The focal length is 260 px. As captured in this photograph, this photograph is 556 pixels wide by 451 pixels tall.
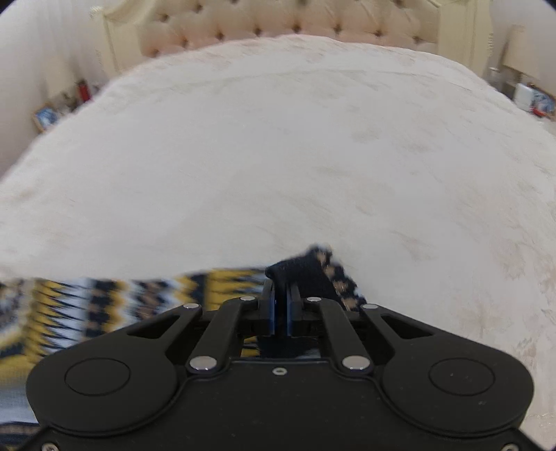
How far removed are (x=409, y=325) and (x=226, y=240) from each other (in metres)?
0.218

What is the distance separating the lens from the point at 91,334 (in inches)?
7.59

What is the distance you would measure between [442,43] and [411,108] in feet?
2.018

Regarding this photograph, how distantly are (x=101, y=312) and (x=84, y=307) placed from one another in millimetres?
27

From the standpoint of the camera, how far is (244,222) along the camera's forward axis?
11.14 inches

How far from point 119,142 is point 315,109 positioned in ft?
1.331

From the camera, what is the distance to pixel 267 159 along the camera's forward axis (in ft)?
1.160

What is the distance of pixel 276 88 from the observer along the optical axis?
0.515 metres

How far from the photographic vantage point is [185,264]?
0.251 meters

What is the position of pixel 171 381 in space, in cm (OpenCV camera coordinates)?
(-2.5, 3.4, 4.9)

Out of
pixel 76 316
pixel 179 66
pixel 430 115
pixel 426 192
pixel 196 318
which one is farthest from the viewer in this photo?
pixel 179 66

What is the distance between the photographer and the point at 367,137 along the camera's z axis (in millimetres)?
373

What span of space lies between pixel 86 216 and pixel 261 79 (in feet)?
1.610

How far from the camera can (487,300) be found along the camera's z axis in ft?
0.620

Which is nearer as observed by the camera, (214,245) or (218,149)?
(214,245)

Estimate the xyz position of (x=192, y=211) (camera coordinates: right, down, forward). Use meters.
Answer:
(-0.107, -0.027, 0.299)

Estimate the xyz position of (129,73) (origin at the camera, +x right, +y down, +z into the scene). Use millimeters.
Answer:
(-535, -561, 664)

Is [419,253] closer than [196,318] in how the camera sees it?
No

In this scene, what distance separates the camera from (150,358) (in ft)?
0.182

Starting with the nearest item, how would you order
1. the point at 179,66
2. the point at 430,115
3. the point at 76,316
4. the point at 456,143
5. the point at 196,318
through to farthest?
the point at 196,318
the point at 76,316
the point at 456,143
the point at 430,115
the point at 179,66

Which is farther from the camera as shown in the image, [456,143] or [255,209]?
[456,143]

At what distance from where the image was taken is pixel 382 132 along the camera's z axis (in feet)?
1.239

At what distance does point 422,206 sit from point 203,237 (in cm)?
24.9
